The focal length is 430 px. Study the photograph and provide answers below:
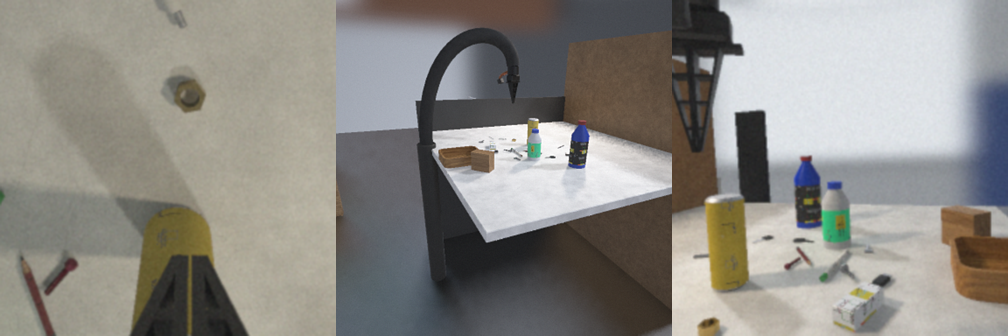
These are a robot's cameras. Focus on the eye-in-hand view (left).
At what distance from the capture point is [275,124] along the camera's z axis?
305 mm

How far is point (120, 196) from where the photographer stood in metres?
0.334

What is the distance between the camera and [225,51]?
284 mm

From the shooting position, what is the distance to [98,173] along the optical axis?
0.326 meters

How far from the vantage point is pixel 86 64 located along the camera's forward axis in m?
0.291

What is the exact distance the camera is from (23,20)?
0.280 metres

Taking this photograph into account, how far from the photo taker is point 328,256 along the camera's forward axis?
0.354m

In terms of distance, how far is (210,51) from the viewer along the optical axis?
0.934ft
